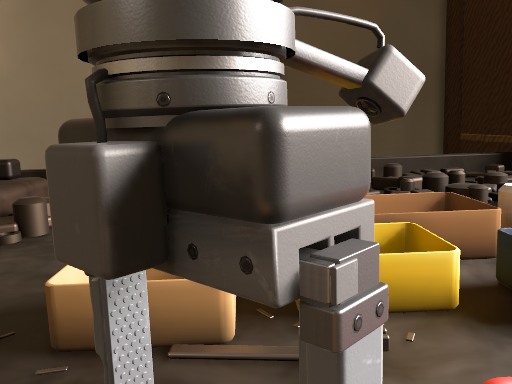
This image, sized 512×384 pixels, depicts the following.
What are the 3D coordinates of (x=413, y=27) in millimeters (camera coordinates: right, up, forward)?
(527, 551, 1567)

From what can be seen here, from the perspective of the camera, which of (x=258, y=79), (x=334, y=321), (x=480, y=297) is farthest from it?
(x=480, y=297)

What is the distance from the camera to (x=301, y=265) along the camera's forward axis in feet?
0.383

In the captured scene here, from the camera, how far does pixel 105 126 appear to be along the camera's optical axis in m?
0.133

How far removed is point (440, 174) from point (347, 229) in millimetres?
790

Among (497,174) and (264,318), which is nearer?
(264,318)

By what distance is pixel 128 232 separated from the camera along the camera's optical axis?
12.5 cm

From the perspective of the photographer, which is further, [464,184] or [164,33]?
[464,184]

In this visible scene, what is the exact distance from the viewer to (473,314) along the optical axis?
366mm

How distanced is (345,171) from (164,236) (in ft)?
0.177

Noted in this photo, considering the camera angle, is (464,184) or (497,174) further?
(497,174)

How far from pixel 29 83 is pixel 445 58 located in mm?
1394

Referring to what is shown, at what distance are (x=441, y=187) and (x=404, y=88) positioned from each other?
717 mm

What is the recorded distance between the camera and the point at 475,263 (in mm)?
492

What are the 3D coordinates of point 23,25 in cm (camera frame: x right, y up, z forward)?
(-75.9, 54.3, 152.8)

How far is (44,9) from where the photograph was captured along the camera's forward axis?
1523mm

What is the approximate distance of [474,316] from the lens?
36.2 cm

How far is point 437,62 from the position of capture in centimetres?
158.6

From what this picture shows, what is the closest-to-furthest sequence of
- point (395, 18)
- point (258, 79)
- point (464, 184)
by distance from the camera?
point (258, 79) → point (464, 184) → point (395, 18)

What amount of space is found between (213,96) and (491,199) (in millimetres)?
802

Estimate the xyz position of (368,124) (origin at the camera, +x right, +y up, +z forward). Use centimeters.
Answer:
(3.2, 1.9, 13.4)

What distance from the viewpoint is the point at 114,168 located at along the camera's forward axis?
0.120 meters

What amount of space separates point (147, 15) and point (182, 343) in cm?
25.6
